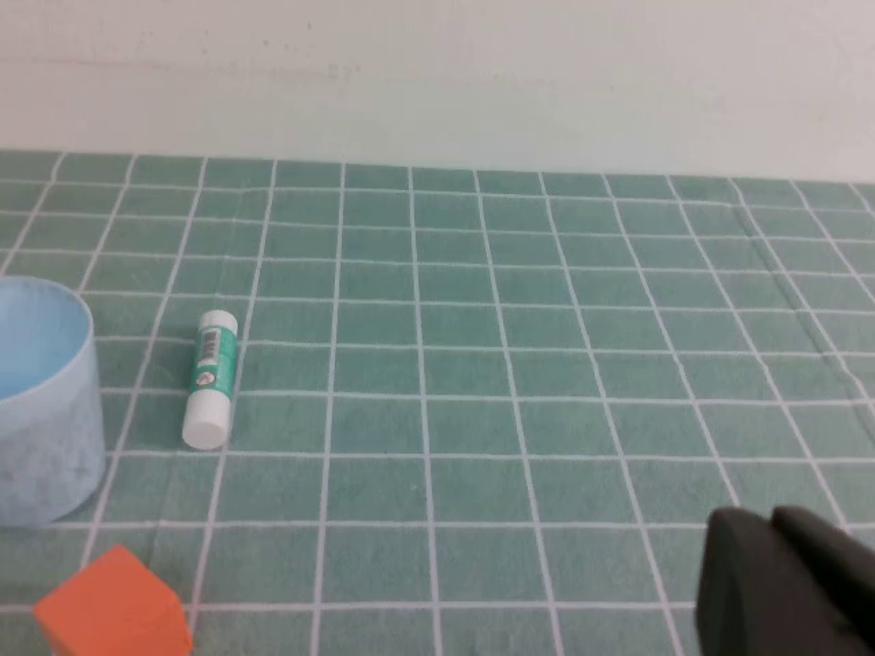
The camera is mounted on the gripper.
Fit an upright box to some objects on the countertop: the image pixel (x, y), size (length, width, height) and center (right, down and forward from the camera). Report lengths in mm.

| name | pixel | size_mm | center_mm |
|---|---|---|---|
| white and green tube | [207, 424] | [79, 21, 20] | [-112, 26, 412] |

